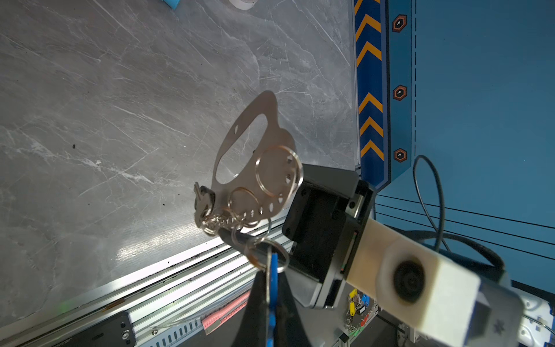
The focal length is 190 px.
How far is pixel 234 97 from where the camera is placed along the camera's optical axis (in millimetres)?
442

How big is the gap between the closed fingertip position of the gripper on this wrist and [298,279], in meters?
0.055

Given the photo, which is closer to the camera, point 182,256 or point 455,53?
point 182,256

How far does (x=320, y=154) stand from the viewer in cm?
61.0

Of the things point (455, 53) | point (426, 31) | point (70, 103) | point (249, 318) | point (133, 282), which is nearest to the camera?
point (249, 318)

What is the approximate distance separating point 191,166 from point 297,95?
13.11 inches

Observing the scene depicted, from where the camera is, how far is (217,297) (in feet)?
1.509

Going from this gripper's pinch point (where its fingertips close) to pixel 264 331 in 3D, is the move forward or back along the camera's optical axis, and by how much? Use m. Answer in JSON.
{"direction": "back", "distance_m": 0.033}

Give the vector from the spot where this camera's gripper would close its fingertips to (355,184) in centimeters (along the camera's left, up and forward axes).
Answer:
(-6.6, 4.1, 5.5)

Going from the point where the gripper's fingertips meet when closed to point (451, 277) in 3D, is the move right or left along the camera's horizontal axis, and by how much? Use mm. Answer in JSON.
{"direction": "right", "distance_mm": 80}

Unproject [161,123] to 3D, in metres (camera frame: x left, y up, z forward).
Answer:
(0.205, 0.083, 0.367)

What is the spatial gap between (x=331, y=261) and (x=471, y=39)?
27.86 inches

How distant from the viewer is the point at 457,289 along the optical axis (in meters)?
0.083

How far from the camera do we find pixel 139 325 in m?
0.375

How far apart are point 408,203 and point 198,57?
775mm

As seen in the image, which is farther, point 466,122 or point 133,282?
point 466,122

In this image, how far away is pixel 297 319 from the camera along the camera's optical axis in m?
0.066

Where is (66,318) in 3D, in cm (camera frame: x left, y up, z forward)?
(33.9, -23.1, 32.3)

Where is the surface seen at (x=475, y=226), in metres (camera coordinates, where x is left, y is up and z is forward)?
(-0.596, -0.152, 0.565)

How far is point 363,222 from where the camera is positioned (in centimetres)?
16.0

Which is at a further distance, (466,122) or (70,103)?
(466,122)

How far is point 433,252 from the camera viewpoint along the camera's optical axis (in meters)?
0.094

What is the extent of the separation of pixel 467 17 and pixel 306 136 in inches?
19.56

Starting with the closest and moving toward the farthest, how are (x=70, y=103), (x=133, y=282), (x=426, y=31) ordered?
(x=70, y=103) → (x=133, y=282) → (x=426, y=31)

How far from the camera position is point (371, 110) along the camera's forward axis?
0.736 meters

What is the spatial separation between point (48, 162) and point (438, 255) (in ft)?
1.507
